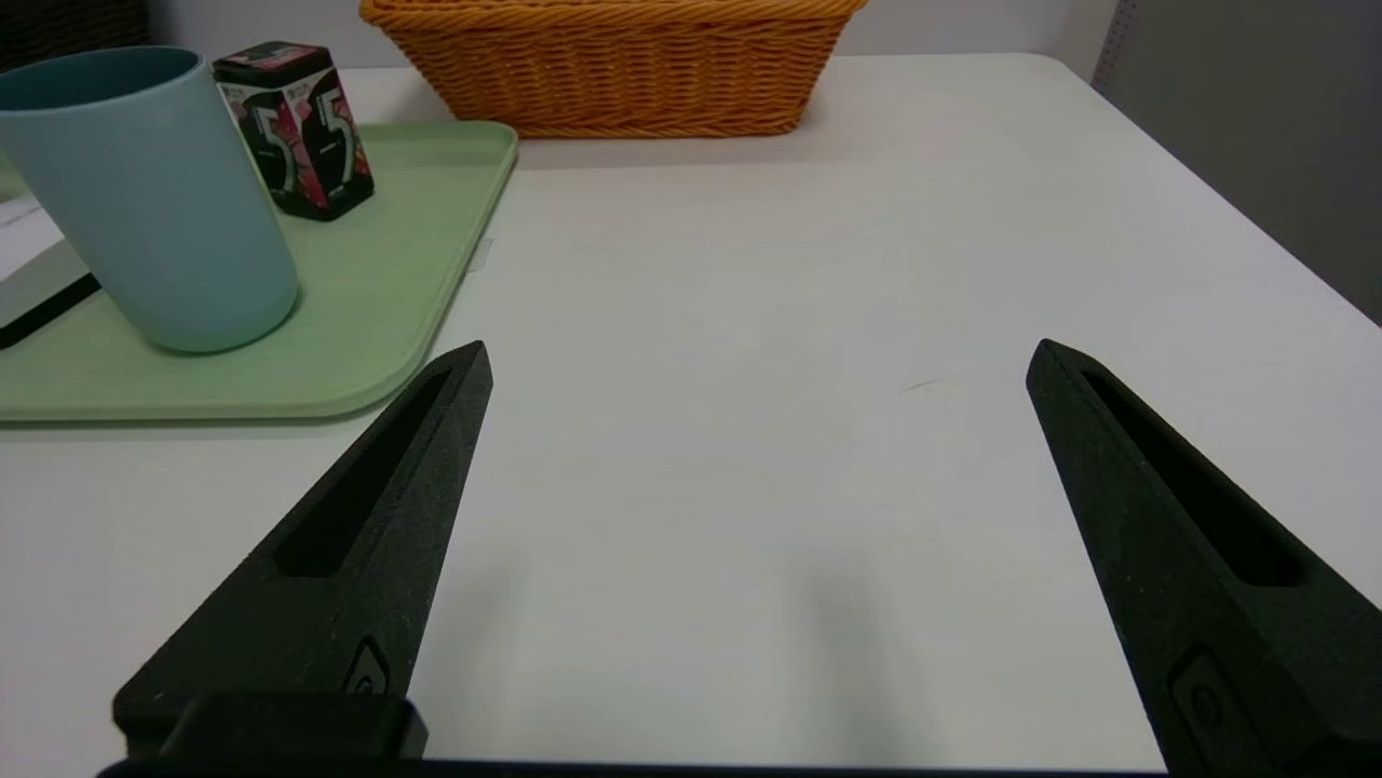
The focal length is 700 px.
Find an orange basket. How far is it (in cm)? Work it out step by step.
Position in the image: (614, 65)
Edge pixels: (417, 69), (824, 69)
Apparent size = 824 - 417 = 407 px
Physical size ≈ 24.6 cm
Depth = focal length · physical size / apparent size = 700 · 24.6 / 407 = 42.3 cm
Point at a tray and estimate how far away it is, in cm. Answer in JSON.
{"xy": [368, 313], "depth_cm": 31.5}
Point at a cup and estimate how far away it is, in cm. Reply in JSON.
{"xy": [150, 204], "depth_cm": 24.6}
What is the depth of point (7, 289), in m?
0.338
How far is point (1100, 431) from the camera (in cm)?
9.5
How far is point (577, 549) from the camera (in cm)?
22.2
